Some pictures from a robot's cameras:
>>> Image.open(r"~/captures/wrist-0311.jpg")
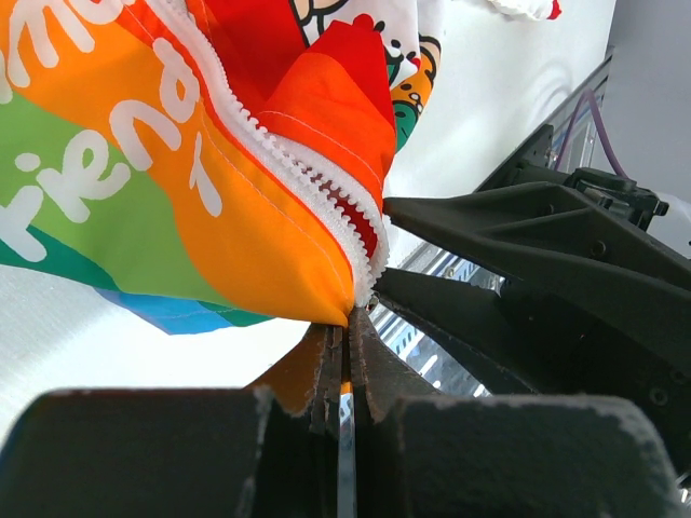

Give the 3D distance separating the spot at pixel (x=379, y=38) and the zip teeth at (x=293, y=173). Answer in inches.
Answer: Best guess: 2.4 inches.
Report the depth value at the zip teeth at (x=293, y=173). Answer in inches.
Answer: About 4.6 inches.
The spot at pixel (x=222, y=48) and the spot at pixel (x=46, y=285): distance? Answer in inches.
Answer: My estimate is 4.9 inches.
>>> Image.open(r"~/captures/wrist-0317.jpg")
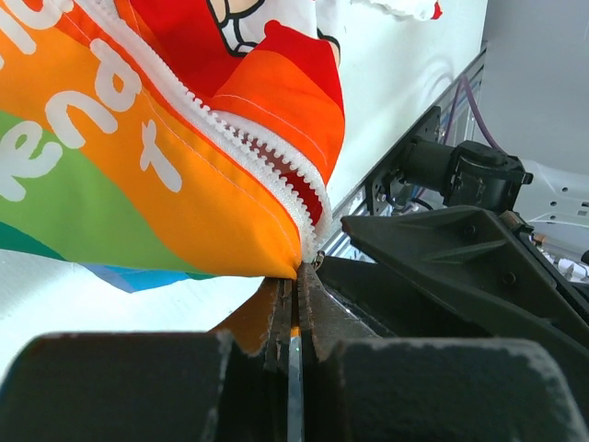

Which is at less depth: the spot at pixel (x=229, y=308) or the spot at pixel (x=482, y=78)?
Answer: The spot at pixel (x=229, y=308) is the nearer one.
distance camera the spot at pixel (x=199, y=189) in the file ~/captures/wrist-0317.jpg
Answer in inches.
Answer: It's about 4.8 inches away.
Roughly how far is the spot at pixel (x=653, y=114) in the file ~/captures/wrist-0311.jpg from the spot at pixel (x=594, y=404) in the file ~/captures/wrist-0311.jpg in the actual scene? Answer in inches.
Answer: Approximately 30.2 inches.
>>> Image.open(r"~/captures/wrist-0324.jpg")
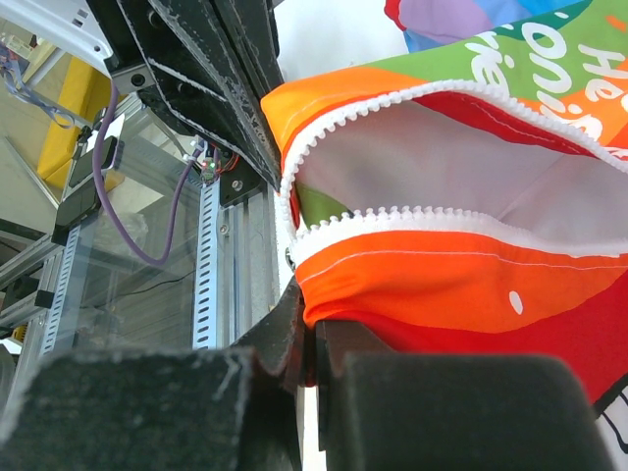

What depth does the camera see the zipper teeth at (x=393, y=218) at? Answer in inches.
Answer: Depth: 4.1 inches.
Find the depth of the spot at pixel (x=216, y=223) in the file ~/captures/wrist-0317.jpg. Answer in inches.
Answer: Somewhere near 4.8 inches.
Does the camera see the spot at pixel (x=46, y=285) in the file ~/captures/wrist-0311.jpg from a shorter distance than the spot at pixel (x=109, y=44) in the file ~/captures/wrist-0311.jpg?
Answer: No
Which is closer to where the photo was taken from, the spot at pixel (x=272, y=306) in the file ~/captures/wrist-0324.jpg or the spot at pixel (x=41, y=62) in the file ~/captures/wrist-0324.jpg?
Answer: Pretty sure it's the spot at pixel (x=272, y=306) in the file ~/captures/wrist-0324.jpg.
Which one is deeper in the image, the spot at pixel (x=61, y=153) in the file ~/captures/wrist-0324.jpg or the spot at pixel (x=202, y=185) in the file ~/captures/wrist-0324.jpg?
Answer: Farther: the spot at pixel (x=61, y=153) in the file ~/captures/wrist-0324.jpg
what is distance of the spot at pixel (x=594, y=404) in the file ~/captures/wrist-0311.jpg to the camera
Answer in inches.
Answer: I'd say 1.3 inches.
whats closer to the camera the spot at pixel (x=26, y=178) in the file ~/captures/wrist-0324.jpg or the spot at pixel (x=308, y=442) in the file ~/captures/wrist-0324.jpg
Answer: The nearer one is the spot at pixel (x=308, y=442) in the file ~/captures/wrist-0324.jpg.
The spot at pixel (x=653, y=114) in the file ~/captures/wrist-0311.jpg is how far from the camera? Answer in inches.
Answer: About 24.5 inches from the camera.
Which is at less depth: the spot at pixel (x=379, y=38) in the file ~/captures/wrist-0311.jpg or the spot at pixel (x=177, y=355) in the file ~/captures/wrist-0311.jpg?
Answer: The spot at pixel (x=379, y=38) in the file ~/captures/wrist-0311.jpg.
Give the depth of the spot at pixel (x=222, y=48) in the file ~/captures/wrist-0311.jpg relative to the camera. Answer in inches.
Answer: That's 6.9 inches.
